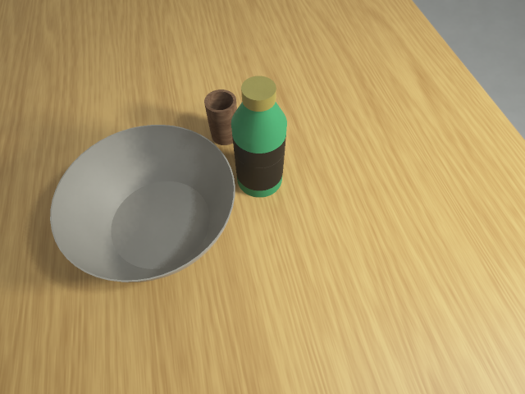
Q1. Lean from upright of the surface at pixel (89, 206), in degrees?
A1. Approx. 29 deg

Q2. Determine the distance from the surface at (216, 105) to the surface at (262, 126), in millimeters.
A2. Approx. 134 mm

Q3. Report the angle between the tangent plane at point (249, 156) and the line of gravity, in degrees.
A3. Approx. 0 deg

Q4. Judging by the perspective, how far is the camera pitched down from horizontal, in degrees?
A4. Approx. 59 deg

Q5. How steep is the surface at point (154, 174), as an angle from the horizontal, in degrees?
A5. Approx. 57 deg

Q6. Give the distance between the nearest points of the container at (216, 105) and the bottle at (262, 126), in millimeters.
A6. Approx. 36 mm

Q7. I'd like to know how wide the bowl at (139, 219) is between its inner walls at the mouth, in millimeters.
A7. Approx. 168 mm

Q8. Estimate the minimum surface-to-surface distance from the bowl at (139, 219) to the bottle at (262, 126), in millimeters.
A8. Approx. 12 mm

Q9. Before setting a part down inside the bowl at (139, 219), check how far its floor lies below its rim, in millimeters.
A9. Approx. 61 mm

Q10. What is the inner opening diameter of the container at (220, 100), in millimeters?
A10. Approx. 30 mm

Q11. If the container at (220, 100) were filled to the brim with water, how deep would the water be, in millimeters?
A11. Approx. 55 mm

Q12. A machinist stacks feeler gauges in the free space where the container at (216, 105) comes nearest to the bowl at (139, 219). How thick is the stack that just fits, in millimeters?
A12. Approx. 41 mm

